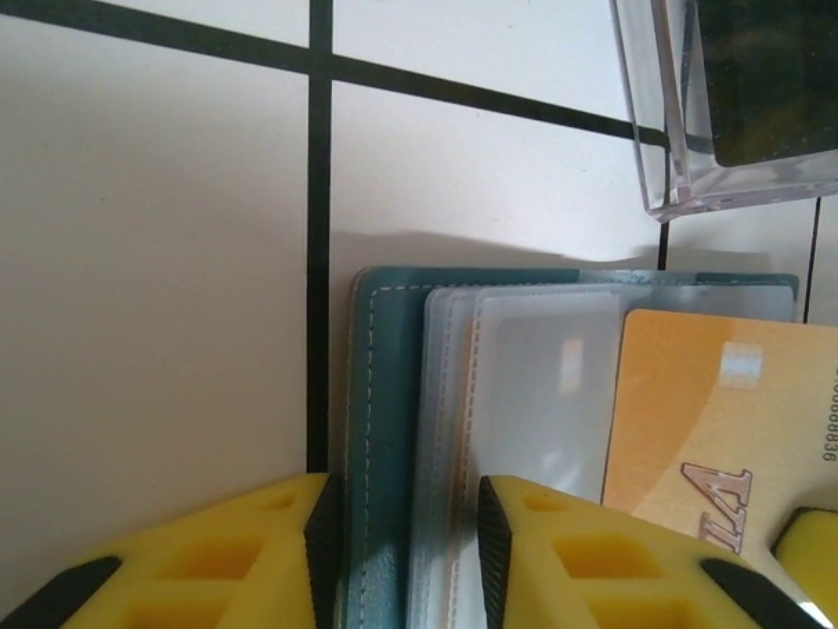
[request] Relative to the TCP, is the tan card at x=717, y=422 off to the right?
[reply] yes
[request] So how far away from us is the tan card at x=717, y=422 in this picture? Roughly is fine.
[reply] 5 inches from the camera.
